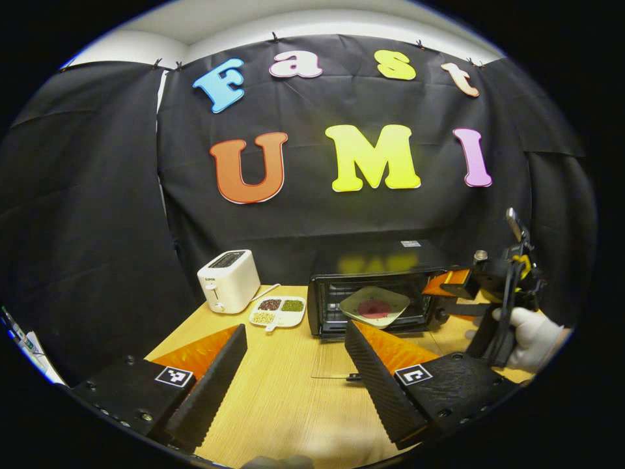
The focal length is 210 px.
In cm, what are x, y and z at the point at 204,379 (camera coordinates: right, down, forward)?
(-4.8, 7.6, 6.5)

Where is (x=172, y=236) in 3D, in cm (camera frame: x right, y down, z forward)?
(-51.6, 0.6, 64.6)

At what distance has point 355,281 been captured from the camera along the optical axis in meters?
0.357

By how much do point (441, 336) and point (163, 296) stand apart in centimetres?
85.1

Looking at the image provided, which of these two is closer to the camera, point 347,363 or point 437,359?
point 437,359

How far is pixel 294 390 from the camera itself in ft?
0.888

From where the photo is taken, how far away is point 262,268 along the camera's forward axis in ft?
2.343

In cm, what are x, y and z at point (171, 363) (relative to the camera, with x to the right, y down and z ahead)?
(-7.2, 7.8, 7.0)

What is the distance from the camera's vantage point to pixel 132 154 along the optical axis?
44.9 cm

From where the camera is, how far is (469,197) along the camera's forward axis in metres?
0.609

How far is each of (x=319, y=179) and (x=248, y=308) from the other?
0.495m

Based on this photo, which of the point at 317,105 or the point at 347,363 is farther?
the point at 317,105

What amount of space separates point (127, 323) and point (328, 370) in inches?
24.91

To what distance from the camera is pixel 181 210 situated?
0.662 m

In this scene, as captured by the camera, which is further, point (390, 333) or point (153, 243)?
point (153, 243)

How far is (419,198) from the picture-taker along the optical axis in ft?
2.088

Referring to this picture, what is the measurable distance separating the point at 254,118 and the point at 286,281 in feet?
2.216

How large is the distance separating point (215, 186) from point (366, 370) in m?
0.725

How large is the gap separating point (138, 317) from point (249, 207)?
589 millimetres

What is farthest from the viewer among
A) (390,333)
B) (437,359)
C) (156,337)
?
(156,337)

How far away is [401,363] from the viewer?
8.4cm

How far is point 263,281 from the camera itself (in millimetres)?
725

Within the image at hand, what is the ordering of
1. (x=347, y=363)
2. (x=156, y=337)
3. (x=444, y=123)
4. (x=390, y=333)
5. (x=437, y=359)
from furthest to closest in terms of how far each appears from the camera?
(x=444, y=123) > (x=156, y=337) > (x=390, y=333) > (x=347, y=363) > (x=437, y=359)
